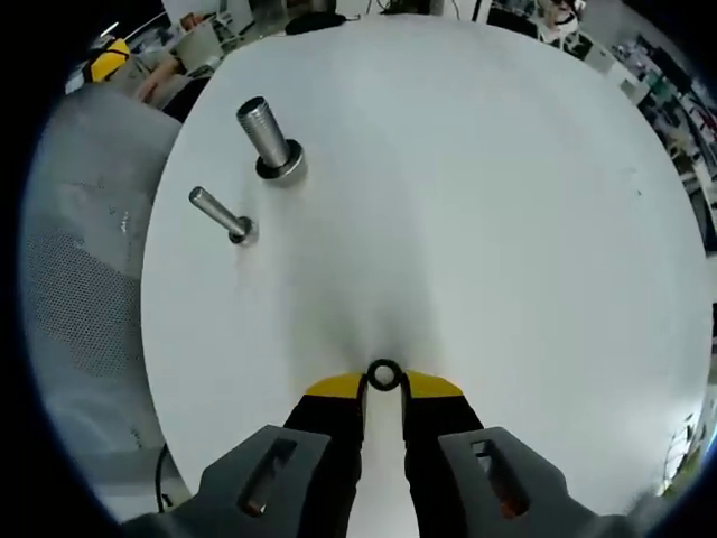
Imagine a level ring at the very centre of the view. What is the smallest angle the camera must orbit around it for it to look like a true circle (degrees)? 15
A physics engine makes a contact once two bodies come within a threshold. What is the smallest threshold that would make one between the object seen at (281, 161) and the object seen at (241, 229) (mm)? 27
